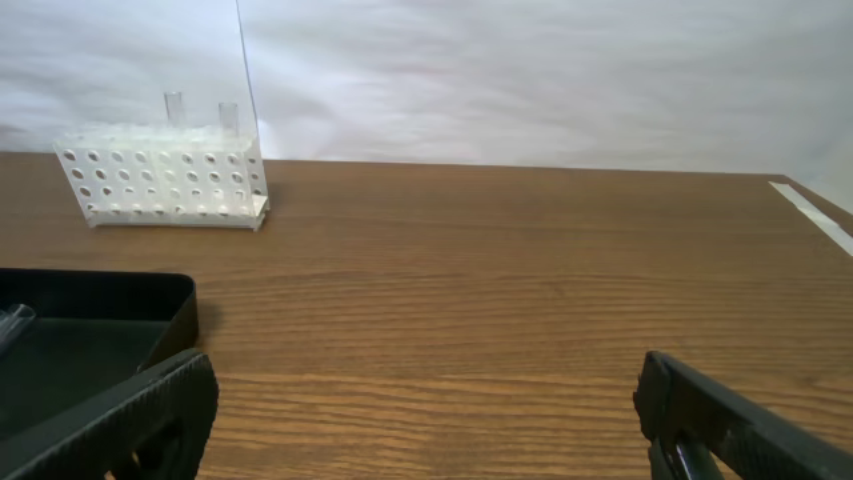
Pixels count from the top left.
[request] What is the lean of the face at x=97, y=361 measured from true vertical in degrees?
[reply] 89 degrees
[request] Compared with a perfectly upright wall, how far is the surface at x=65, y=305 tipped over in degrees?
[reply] 7 degrees
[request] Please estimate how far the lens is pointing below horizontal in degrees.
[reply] 33 degrees
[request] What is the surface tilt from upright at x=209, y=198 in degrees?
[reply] 1 degree
